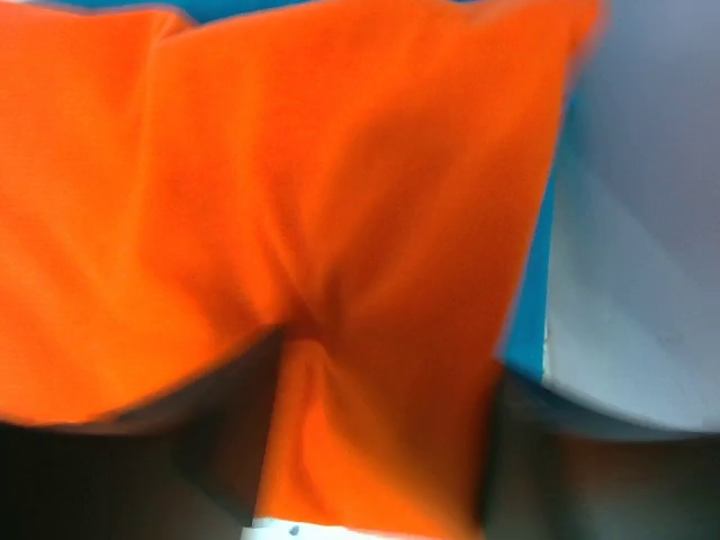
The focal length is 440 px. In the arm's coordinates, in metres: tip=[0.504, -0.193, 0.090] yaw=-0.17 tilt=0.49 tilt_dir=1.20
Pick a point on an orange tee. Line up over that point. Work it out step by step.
Orange tee: pixel (339, 169)
Going straight down, the gripper lands at: (364, 330)
Offset right in the picture ~ -0.007 m
Offset up in the picture ~ 0.053 m
Picture right, in the arm's axes = (cos(yaw), sin(yaw)) = (cos(-0.17), sin(-0.17)) = (0.986, -0.169)
Picture up, in the arm's axes = (-sin(yaw), cos(yaw)) = (0.169, 0.986)
Move = offset right * picture right + offset up * picture up = -0.007 * (0.986, -0.169) + 0.053 * (0.169, 0.986) = (0.002, 0.053) m
Target = tip + move = (0.504, -0.193) + (0.002, 0.053) = (0.506, -0.140) m
Length of the move = sqrt(0.002**2 + 0.053**2) = 0.053 m
Lined up before the move (within 0.02 m)? 0.053 >= 0.02, so no
